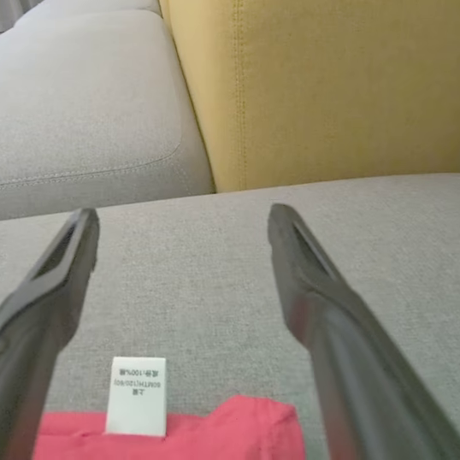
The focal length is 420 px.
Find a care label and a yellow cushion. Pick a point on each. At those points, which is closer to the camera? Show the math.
Care label: at (136, 383), depth ≈ 19.7 cm
Yellow cushion: at (339, 14), depth ≈ 38.7 cm
Depths: 19.7 < 38.7
Closer to the camera: care label
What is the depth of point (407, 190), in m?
0.369
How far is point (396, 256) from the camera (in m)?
0.282
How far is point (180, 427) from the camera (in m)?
0.184
